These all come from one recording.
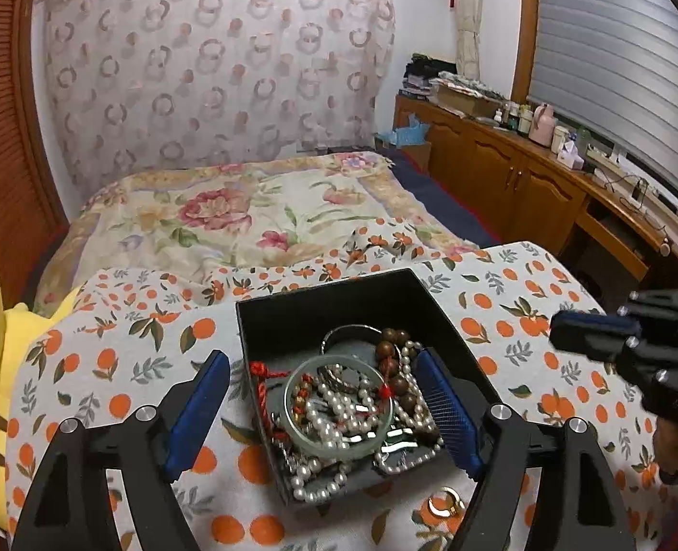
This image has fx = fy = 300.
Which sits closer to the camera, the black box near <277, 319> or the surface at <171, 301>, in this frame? the black box near <277, 319>
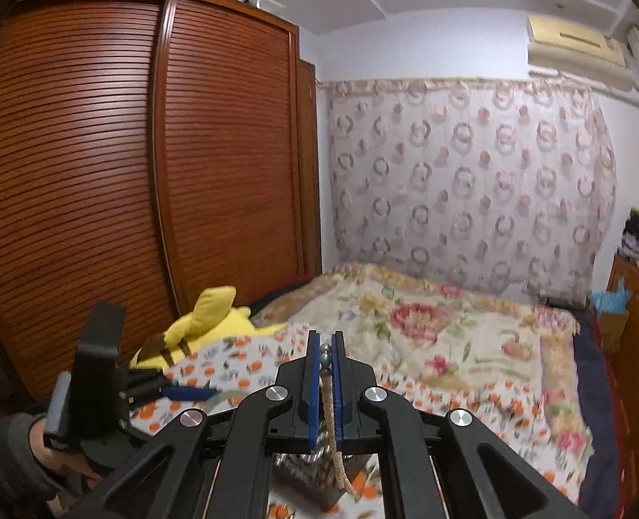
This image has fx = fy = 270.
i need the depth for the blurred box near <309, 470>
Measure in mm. ~222 millimeters
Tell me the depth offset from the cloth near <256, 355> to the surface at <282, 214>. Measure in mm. ~807 millimeters
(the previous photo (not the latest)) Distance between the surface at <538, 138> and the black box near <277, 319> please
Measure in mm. ~1727 millimeters
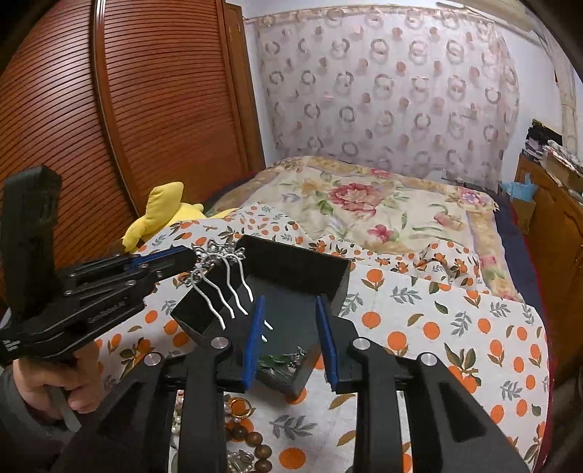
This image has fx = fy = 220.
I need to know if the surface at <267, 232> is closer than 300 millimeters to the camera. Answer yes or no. no
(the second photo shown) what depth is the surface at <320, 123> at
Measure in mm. ~2148 millimeters
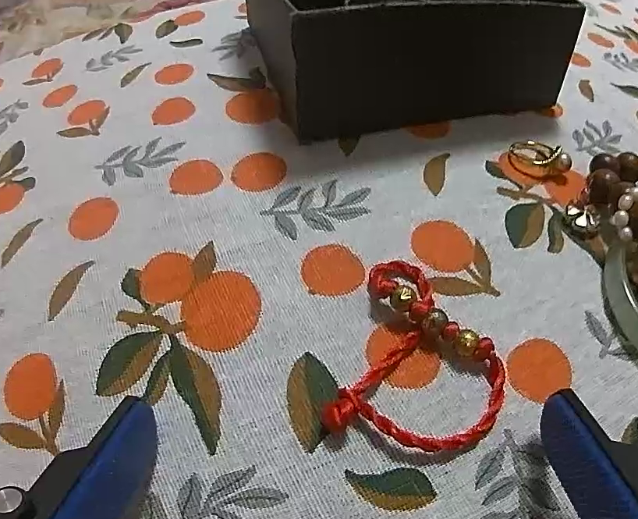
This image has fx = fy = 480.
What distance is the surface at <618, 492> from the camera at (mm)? ~67 millimeters
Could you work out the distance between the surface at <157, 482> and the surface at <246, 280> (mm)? ~66 millimeters
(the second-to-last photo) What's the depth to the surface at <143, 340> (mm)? ~216 millimeters
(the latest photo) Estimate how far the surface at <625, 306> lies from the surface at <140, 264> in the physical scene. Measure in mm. ~159 millimeters
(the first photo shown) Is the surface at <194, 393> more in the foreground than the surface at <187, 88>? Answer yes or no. yes
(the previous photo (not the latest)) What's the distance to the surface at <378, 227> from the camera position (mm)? ~792 millimeters
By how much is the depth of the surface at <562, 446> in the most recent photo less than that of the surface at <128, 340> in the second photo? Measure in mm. 659 millimeters
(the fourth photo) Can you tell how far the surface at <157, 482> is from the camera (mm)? ~109 millimeters
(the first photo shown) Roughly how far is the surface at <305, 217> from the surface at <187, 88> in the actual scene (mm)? ~1309 millimeters
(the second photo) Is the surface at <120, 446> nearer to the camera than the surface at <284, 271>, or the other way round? the surface at <120, 446>
